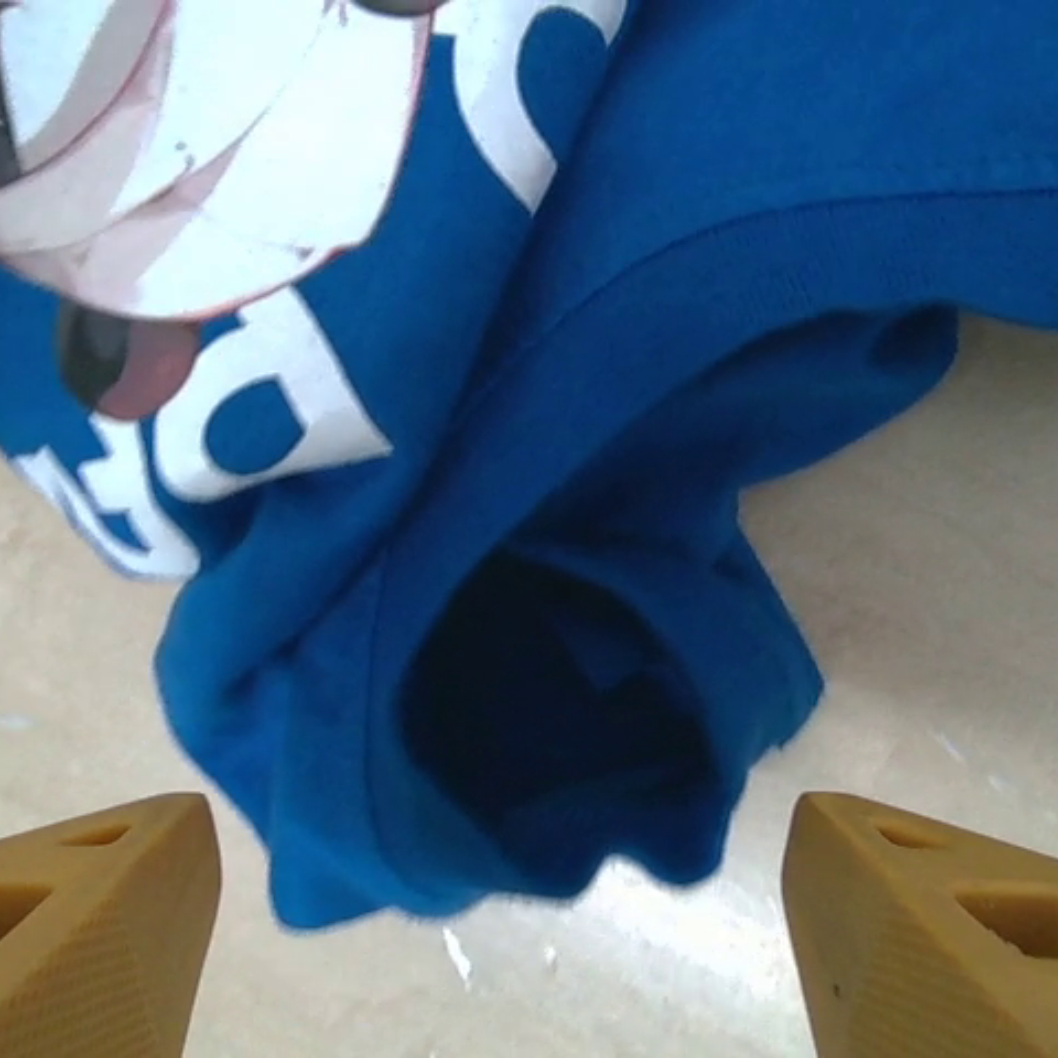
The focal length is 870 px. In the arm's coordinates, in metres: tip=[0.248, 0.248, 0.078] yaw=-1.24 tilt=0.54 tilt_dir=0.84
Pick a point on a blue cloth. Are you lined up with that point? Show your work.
Blue cloth: pixel (483, 660)
Going straight down, the gripper lands at: (592, 727)
Error right in the picture ≈ -0.019 m
Error up in the picture ≈ 0.011 m
Picture right, in the arm's axes = (cos(yaw), sin(yaw)) = (cos(-1.24), sin(-1.24)) = (0.325, -0.946)
Picture up, in the arm's axes = (-sin(yaw), cos(yaw)) = (0.946, 0.325)
Move = error right × picture right + error up × picture up = -0.019 × (0.325, -0.946) + 0.011 × (0.946, 0.325) = (0.004, 0.022) m
Goal = tip + move = (0.248, 0.248) + (0.004, 0.022) = (0.252, 0.270) m
Length of the move = √(0.004² + 0.022²) = 0.022 m
Lined up (within 0.02 m)? 0.022 ≥ 0.02, so no
